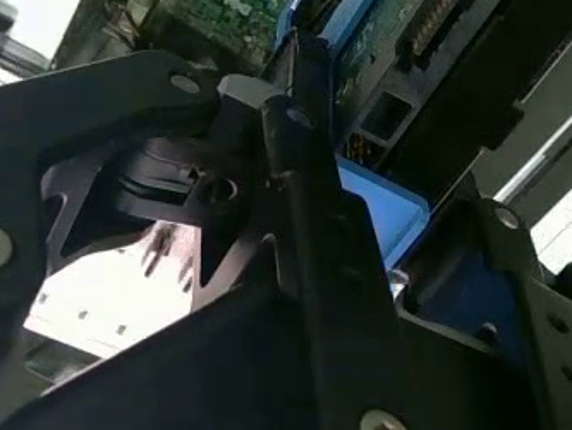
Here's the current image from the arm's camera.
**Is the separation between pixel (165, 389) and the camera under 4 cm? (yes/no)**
No.

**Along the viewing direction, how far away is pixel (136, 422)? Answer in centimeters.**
Its depth is about 6.5 cm.

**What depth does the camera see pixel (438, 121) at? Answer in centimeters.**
12.2 cm.

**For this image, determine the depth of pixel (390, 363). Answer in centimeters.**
It's roughly 7.3 cm from the lens.

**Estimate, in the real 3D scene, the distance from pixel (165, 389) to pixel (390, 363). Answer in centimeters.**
2.3 cm or so.

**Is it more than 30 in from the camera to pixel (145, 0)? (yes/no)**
No.

